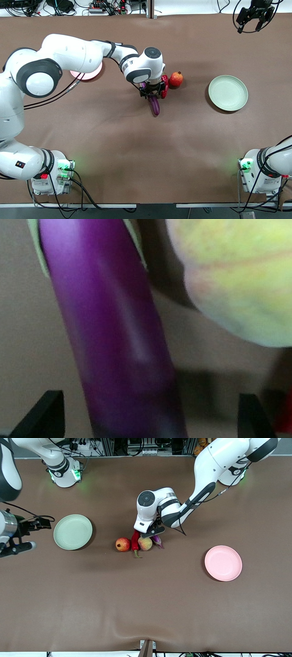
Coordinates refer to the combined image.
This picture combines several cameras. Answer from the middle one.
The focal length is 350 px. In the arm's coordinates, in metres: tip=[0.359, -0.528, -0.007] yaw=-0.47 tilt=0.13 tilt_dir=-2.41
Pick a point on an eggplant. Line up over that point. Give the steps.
Eggplant: pixel (112, 337)
Where the gripper would land: (151, 418)
Error right in the image ≈ -0.007 m
Error up in the image ≈ 0.055 m
Image right, in the arm's axes = (cos(yaw), sin(yaw)) = (cos(-0.47), sin(-0.47)) = (0.892, -0.453)
Image up, in the arm's axes = (-sin(yaw), cos(yaw)) = (0.453, 0.892)
Move = error right × image right + error up × image up = -0.007 × (0.892, -0.453) + 0.055 × (0.453, 0.892) = (0.019, 0.052) m
New position = tip + move = (0.359, -0.528) + (0.019, 0.052) = (0.378, -0.476) m
Distance to move = √(0.019² + 0.052²) = 0.055 m
Lined up before moving (within 0.02 m)? 0.055 ≥ 0.02, so no
